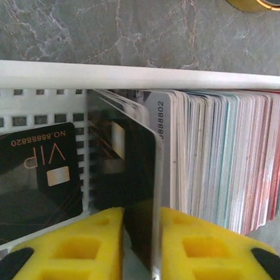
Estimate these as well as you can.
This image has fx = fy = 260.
To aim the arm at the black credit card at <132, 163>, jog it 3 millimeters to the left and 24 millimeters up.
